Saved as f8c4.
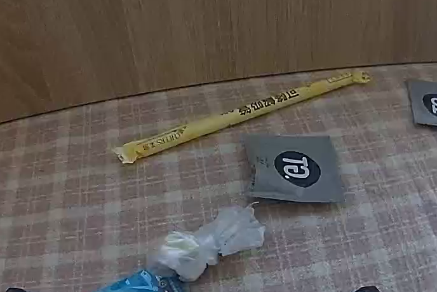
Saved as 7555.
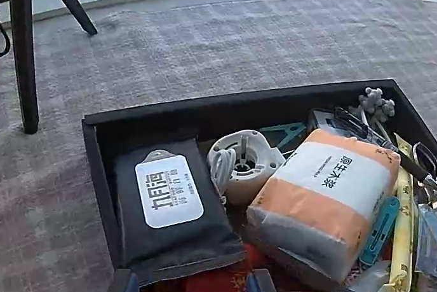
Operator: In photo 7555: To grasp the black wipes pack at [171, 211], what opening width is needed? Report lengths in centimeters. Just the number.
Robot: 7.0
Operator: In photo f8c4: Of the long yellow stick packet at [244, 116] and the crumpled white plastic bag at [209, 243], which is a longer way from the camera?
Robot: long yellow stick packet
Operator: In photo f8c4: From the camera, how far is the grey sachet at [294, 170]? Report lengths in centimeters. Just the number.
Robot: 25.7
